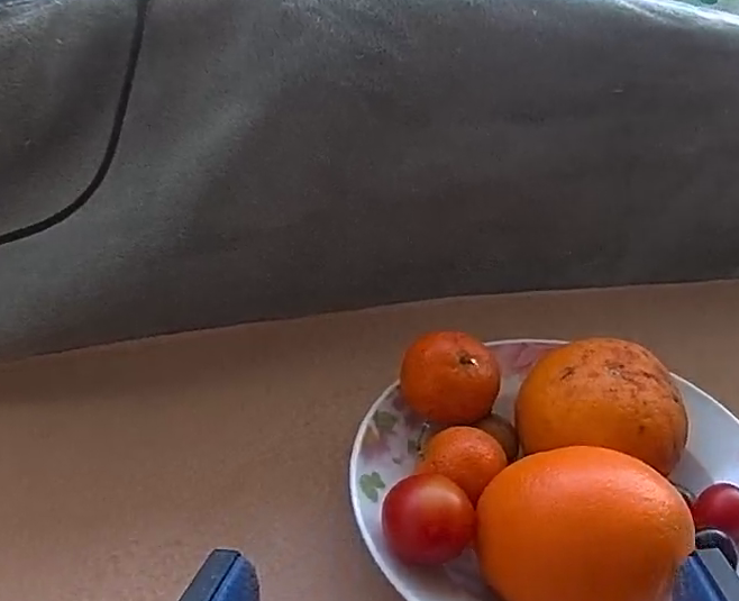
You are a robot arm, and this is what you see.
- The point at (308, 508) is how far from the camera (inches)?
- About 10.6 inches
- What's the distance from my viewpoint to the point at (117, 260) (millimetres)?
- About 297 millimetres
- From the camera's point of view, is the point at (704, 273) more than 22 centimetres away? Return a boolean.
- True
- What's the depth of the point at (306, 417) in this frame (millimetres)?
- About 314 millimetres
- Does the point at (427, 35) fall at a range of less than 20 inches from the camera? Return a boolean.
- True
